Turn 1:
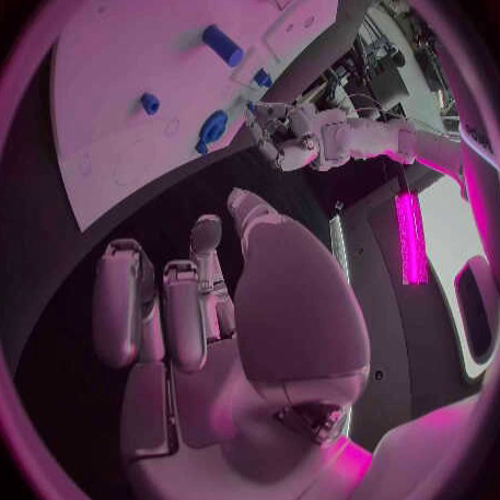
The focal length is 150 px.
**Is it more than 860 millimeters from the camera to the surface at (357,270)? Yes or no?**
yes

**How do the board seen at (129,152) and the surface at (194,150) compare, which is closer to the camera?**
the board seen at (129,152)

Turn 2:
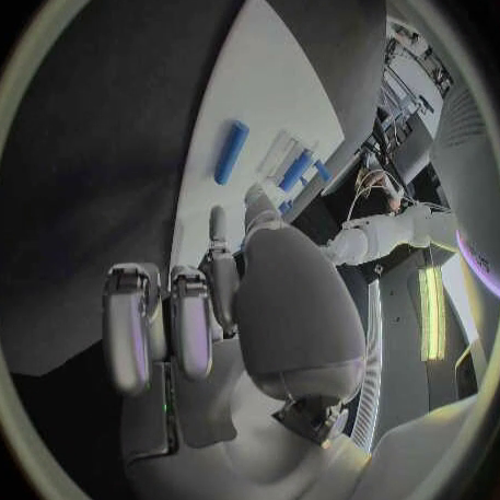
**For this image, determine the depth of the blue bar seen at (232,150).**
109 millimeters

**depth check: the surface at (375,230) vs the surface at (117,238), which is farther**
the surface at (375,230)

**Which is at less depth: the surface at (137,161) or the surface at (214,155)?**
the surface at (137,161)

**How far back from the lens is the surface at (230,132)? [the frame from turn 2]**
111 millimeters

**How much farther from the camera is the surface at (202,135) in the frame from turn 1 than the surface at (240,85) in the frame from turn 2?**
146 millimeters

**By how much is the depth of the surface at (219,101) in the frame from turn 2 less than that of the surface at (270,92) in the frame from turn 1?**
219 millimeters

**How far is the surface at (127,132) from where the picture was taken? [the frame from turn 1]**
100 millimeters

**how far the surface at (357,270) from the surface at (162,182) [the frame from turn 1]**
2701 millimeters

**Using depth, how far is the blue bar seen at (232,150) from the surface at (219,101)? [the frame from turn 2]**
33 millimeters

